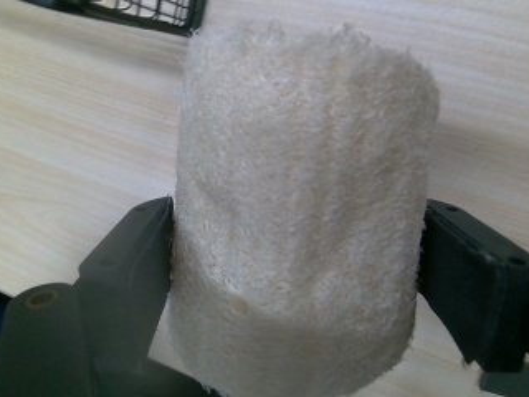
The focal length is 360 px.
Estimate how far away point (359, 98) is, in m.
0.061
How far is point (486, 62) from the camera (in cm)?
13.8
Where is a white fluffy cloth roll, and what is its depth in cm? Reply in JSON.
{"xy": [309, 108], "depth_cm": 6.1}
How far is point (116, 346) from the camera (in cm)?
6.9
